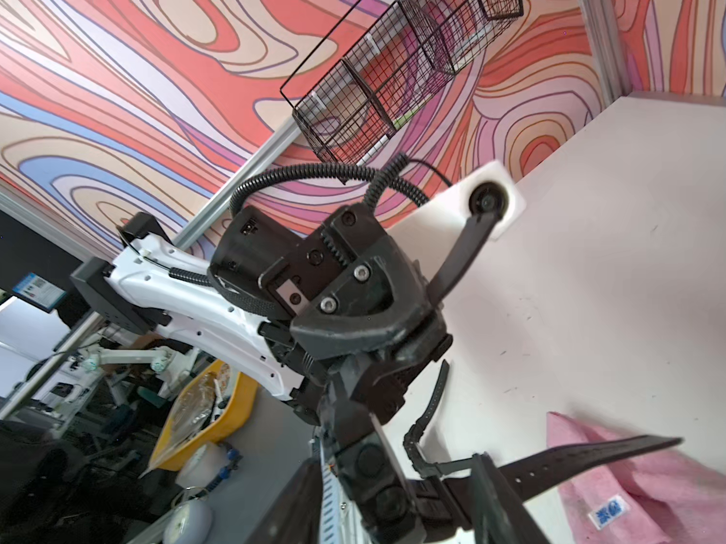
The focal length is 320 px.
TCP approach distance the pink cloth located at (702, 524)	90 mm
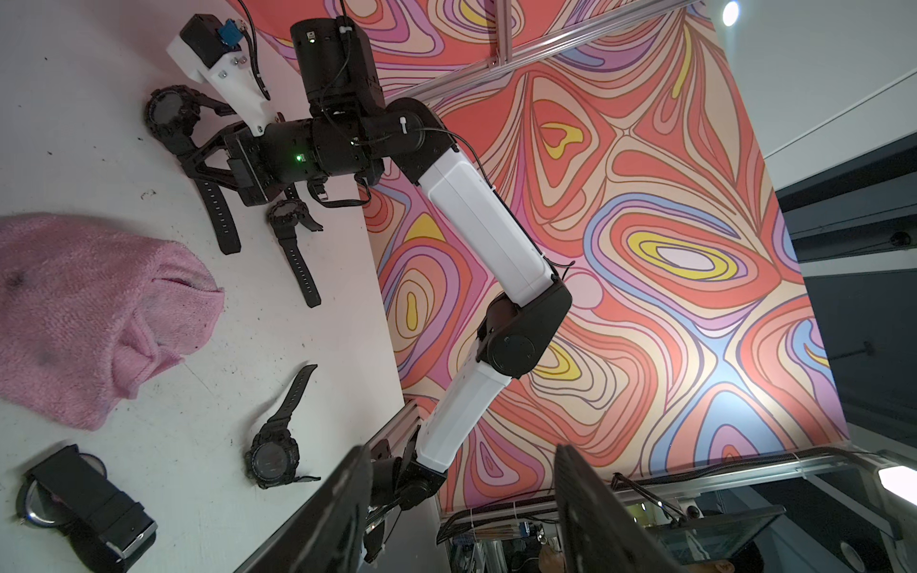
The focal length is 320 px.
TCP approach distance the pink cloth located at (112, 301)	128 mm
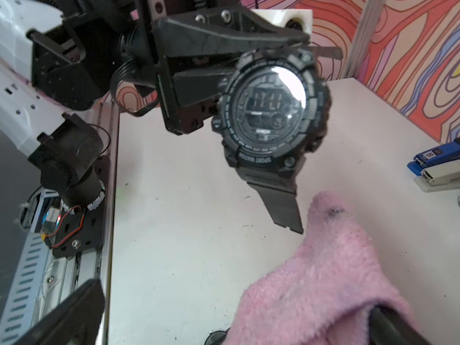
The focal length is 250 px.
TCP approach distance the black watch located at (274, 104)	48 mm
